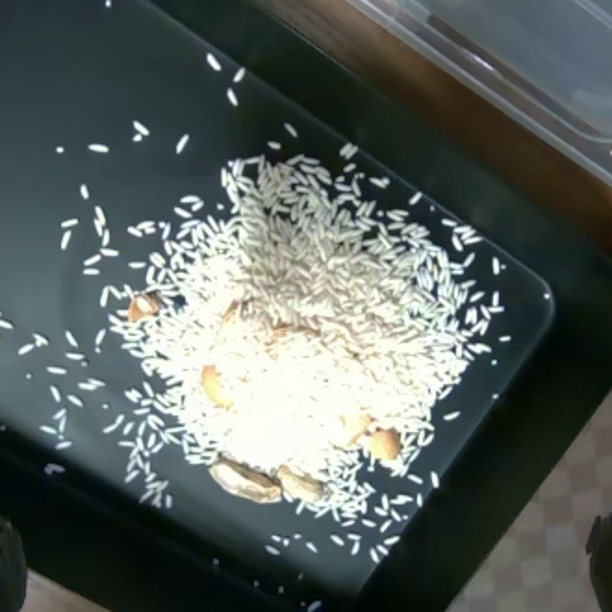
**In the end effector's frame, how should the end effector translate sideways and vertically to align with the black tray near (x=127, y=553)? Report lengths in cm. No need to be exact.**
6 cm left, 10 cm down.

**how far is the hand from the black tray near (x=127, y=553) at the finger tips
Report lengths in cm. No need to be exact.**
Approximately 15 cm.

